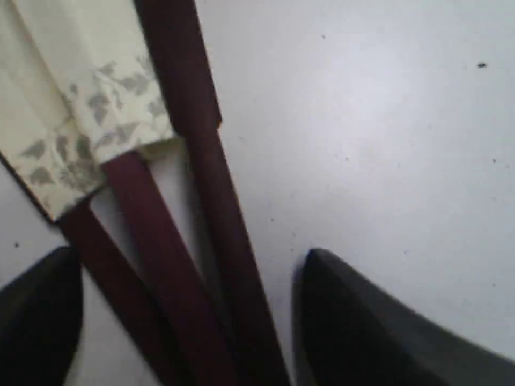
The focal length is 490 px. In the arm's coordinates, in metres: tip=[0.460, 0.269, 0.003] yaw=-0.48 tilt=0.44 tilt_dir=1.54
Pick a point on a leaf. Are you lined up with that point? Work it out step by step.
Leaf: at (33, 151)
Spot straight below the gripper: (195, 281)
Error right in the picture ≈ -0.052 m
Error up in the picture ≈ 0.034 m
Picture right, in the arm's axes = (cos(yaw), sin(yaw)) = (cos(-0.48), sin(-0.48)) = (0.887, -0.462)
Picture up, in the arm's axes = (-sin(yaw), cos(yaw)) = (0.462, 0.887)
Move = error right × picture right + error up × picture up = -0.052 × (0.887, -0.462) + 0.034 × (0.462, 0.887) = (-0.030, 0.054) m
Goal = tip + move = (0.460, 0.269) + (-0.030, 0.054) = (0.430, 0.323) m
Length of the move = √((-0.030)² + 0.054²) = 0.062 m
Lined up (within 0.02 m)? 0.062 ≥ 0.02, so no
